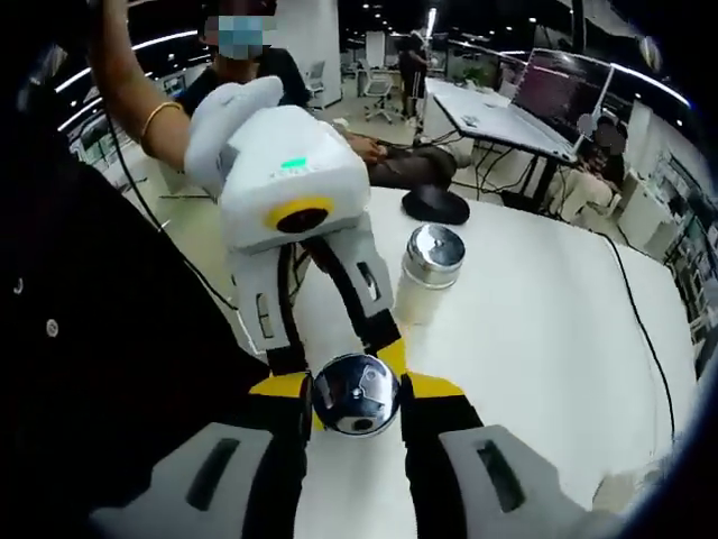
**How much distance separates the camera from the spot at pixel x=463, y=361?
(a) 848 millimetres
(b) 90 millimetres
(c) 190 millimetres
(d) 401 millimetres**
c

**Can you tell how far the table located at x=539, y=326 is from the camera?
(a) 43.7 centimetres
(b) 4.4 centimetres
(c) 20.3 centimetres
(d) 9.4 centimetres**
c

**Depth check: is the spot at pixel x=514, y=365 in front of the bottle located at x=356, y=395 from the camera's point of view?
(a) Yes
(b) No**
b

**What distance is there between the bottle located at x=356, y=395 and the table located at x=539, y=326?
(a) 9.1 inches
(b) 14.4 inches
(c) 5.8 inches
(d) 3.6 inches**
a

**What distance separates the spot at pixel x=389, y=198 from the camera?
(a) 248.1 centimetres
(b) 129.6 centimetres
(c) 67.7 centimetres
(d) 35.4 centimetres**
d

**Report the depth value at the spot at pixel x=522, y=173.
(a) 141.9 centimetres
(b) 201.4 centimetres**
a

